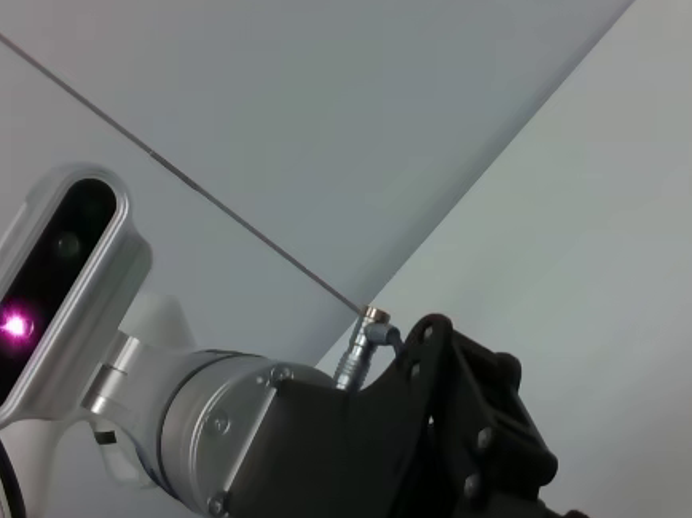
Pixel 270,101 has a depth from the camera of 71.3 centimetres.
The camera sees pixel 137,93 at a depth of 68.4 centimetres.
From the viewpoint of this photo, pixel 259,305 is 77.3 centimetres away.
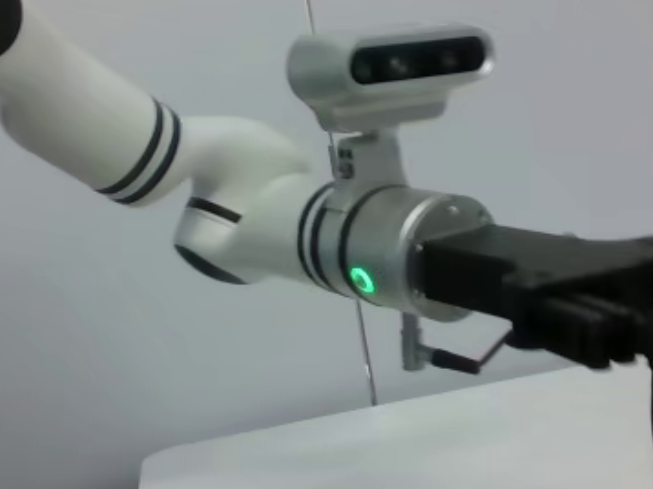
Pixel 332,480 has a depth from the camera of 70.8 centimetres.
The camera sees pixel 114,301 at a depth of 84.2 centimetres.
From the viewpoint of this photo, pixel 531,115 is 86.4 centimetres away.
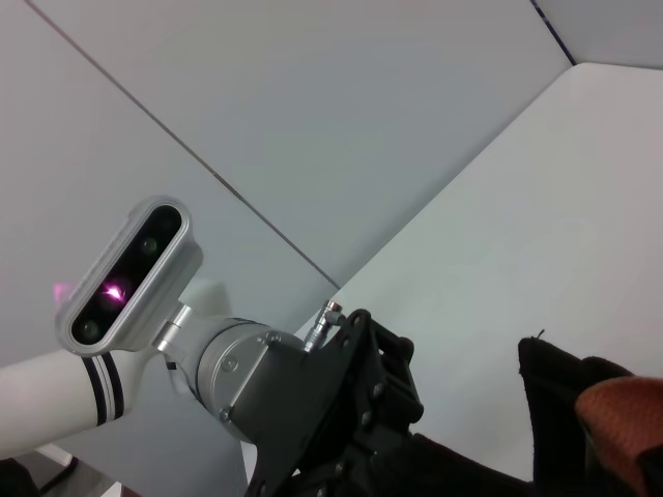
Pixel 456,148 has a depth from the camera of 76.7 centimetres.
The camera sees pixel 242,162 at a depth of 69.9 centimetres.
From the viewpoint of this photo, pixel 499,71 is 74.5 centimetres away.
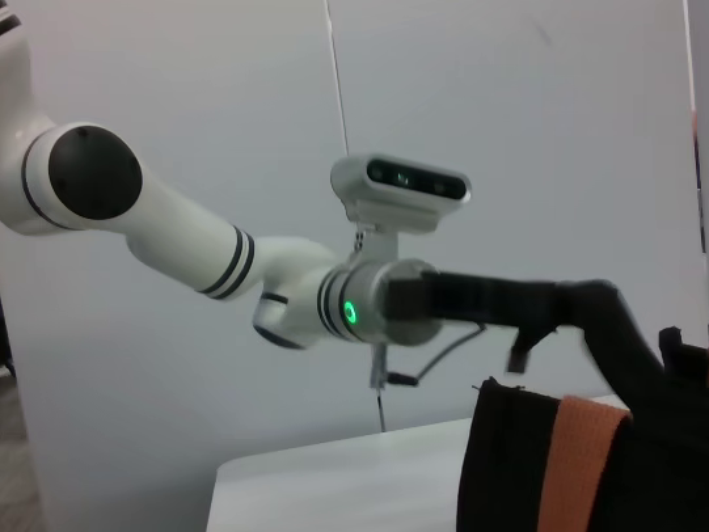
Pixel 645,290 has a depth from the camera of 91.5 centimetres.
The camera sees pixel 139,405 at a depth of 87.3 centimetres.
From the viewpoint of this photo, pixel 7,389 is 471.3 centimetres away.
